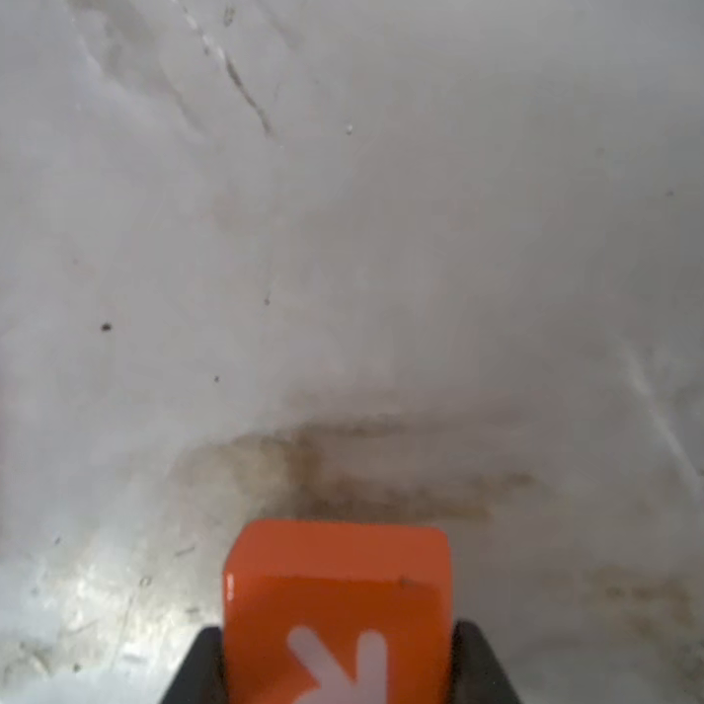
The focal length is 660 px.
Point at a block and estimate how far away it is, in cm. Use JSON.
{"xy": [336, 596], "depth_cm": 8.3}
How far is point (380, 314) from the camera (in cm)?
10.3
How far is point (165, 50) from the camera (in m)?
0.105
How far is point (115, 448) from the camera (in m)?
0.110
